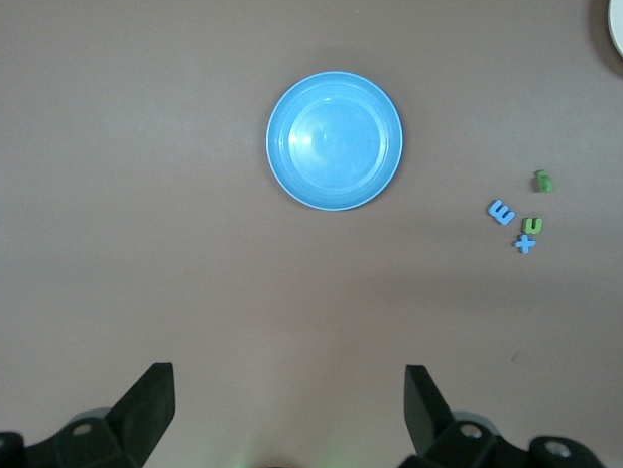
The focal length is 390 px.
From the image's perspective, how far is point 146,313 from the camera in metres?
0.66

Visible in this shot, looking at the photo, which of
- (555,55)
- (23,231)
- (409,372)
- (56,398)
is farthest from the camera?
(56,398)

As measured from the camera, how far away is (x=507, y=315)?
0.62 meters

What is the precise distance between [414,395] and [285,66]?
54.4 cm

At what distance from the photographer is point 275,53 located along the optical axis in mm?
577

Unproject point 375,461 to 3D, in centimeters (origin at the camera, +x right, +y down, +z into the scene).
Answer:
(11.3, 40.2, 68.0)

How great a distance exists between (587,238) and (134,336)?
2.466 feet

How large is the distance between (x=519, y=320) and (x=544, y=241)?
13.2cm

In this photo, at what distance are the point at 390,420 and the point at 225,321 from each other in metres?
0.33

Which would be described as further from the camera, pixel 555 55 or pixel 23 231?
pixel 23 231

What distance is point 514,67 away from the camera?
0.56 meters

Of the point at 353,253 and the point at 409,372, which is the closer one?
the point at 409,372

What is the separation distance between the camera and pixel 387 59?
0.57 m

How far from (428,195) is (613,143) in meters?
0.28

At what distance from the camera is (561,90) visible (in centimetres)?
56.4

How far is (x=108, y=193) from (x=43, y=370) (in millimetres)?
346

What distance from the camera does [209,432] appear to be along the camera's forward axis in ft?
2.25

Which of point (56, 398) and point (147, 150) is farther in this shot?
point (56, 398)

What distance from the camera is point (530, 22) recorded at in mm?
551

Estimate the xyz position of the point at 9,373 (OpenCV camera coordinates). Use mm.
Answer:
(-536, 248, 687)

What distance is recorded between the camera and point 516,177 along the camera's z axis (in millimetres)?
589

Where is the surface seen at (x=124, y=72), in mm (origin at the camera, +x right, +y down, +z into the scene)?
(-283, -245, 592)

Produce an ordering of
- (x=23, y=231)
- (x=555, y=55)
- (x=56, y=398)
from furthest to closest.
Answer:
(x=56, y=398) > (x=23, y=231) > (x=555, y=55)
